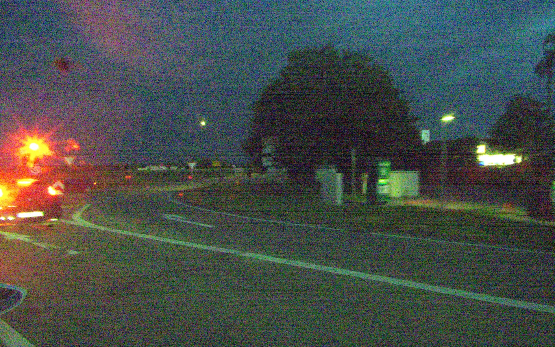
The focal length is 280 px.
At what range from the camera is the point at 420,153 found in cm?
3490

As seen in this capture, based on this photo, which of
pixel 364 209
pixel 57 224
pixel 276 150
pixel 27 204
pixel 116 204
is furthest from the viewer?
pixel 276 150

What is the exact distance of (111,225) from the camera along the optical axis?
9.26 m

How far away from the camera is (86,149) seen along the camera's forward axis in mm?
19687

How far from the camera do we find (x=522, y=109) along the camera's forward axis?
110 ft

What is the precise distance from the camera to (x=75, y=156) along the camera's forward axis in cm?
1934

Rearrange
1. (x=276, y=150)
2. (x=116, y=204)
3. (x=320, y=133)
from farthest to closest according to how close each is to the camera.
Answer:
1. (x=276, y=150)
2. (x=320, y=133)
3. (x=116, y=204)

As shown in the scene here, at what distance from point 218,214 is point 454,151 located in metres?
28.8

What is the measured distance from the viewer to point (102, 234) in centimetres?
775

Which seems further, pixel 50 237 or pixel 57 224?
pixel 57 224

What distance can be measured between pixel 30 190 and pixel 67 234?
1622mm

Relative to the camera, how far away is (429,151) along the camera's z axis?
3442 centimetres

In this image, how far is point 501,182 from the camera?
25.2 m

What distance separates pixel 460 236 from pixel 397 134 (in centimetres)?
1750

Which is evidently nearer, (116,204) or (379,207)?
(379,207)

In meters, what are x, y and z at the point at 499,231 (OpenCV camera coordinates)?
(6.19, 1.41, 7.92)

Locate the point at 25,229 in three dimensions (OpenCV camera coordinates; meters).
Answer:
(-7.34, 1.43, 8.26)

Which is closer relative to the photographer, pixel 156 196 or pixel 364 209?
pixel 364 209

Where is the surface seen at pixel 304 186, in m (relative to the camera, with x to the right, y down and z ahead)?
(2.23, 0.63, 23.84)

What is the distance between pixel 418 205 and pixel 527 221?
557cm

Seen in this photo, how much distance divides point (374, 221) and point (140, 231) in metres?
7.18

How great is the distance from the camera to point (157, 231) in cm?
828

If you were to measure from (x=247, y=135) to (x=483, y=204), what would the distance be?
2338cm
